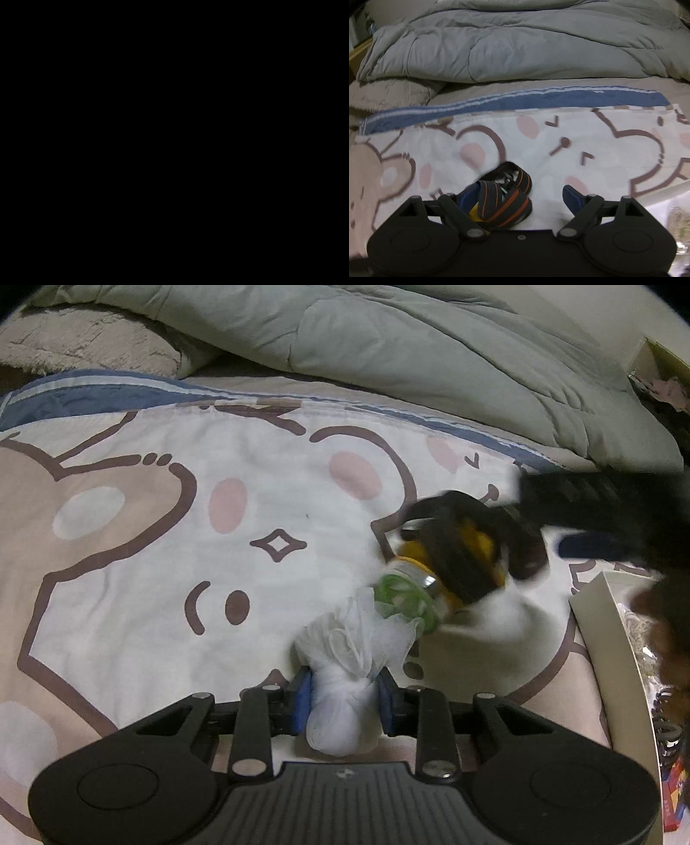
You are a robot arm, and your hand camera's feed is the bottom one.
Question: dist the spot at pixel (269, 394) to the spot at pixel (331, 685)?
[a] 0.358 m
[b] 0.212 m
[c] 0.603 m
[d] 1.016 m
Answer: [a]

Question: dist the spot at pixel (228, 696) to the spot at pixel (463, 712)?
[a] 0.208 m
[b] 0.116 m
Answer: [b]

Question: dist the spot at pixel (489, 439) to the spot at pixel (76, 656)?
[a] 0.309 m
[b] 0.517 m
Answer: [b]

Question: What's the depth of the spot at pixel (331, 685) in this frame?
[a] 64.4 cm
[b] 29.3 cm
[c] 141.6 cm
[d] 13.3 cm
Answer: [d]

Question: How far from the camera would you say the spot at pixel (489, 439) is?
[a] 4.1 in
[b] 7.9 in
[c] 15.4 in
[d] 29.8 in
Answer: [c]

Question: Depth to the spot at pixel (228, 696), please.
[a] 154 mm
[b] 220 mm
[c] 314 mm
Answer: [a]

